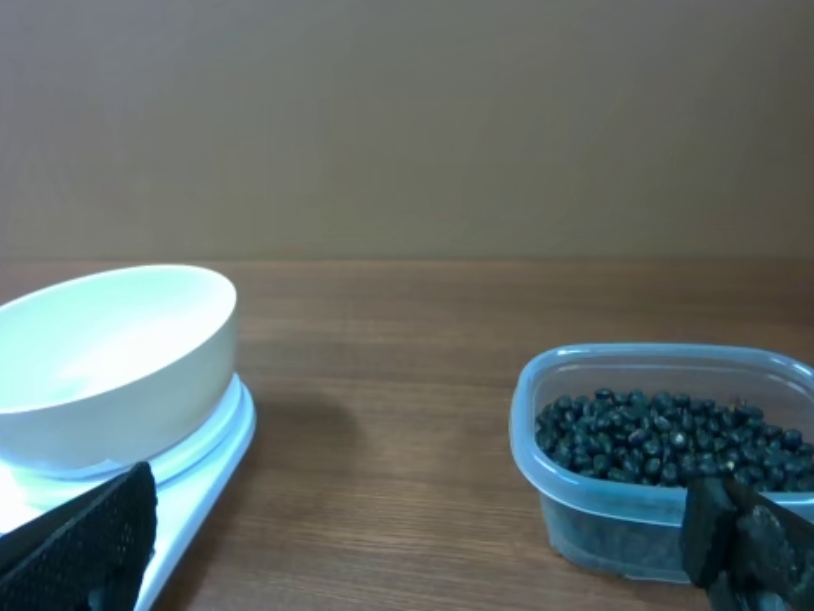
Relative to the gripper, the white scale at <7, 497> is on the left.
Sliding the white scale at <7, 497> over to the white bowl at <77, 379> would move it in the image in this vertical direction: up.
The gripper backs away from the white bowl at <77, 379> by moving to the right.
